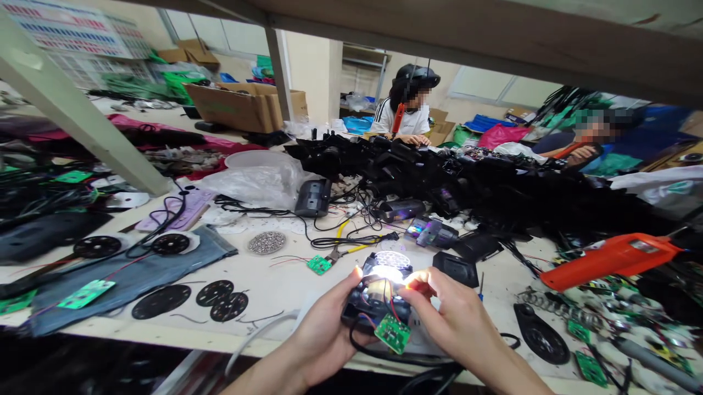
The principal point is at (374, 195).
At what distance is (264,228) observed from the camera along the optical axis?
394 mm

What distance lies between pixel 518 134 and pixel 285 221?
289.3cm

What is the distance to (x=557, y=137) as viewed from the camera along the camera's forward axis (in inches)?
62.67

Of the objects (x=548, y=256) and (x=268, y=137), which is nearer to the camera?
(x=548, y=256)

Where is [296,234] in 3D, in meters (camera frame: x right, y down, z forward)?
(-0.177, 0.117, 0.397)

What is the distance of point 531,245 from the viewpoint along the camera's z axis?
50.7cm

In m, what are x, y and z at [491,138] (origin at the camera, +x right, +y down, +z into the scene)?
(1.459, -0.947, 2.162)

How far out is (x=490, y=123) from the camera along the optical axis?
2195 mm

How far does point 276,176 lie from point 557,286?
0.552 metres

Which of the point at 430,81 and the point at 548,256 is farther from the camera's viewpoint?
the point at 430,81

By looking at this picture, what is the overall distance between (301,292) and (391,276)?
0.583 feet

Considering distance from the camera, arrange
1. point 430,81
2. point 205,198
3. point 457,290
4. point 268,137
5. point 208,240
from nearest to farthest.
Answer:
point 457,290
point 208,240
point 205,198
point 268,137
point 430,81

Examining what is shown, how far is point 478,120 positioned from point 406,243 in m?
2.950

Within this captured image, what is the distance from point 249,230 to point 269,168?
0.191 meters

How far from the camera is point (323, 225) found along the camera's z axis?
43.2 centimetres

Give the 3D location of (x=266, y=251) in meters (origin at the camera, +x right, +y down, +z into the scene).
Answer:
(-0.213, 0.147, 0.346)

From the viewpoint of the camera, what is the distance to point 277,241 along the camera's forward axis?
1.196 ft

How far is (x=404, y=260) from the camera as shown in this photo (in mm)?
259

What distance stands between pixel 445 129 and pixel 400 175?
283.7cm

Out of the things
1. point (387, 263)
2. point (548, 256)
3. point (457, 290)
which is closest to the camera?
point (457, 290)

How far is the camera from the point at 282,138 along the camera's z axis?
2.709 feet

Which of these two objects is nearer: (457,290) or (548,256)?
(457,290)

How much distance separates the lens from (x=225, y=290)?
28.4 cm
